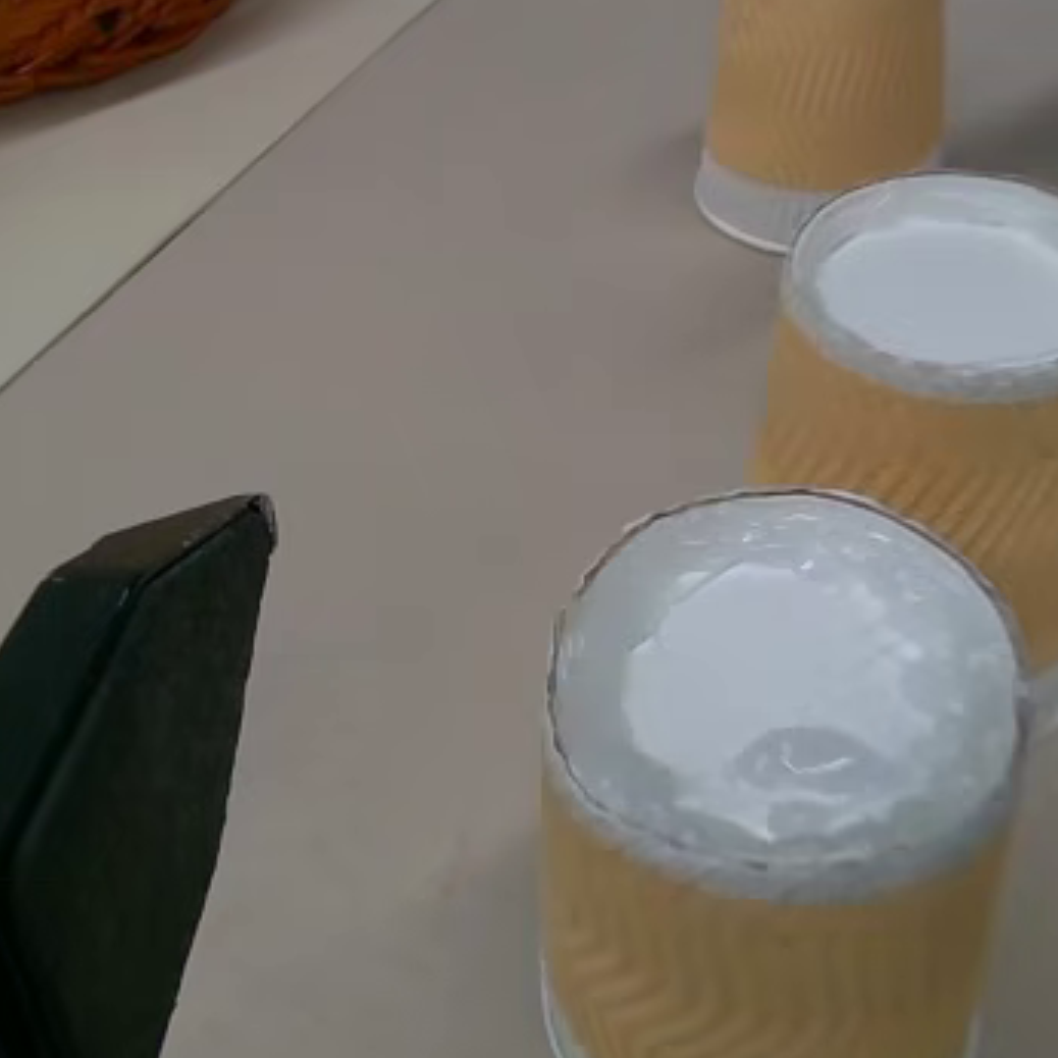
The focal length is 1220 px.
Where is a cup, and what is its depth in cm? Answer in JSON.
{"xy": [787, 674], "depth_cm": 13.8}
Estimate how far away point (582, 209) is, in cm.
35.1
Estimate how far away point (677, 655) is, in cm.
14.1
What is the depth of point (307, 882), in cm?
20.9
